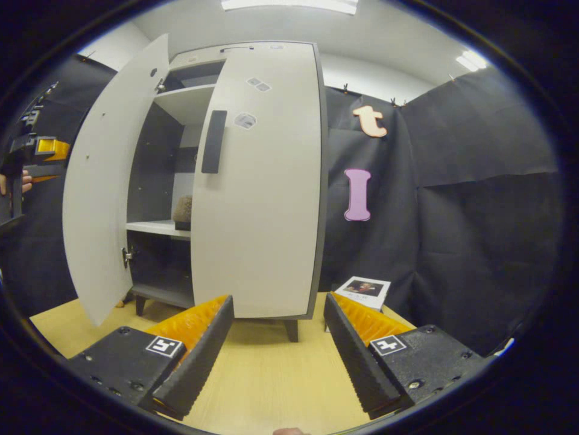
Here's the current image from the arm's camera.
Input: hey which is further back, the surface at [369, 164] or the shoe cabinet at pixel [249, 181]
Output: the surface at [369, 164]
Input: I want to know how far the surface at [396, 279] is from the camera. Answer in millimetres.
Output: 980 mm
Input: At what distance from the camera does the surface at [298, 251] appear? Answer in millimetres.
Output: 389 mm
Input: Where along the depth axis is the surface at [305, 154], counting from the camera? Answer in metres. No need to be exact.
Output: 0.38 m
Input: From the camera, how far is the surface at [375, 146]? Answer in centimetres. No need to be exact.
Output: 95 cm
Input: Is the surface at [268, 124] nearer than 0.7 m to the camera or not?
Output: yes
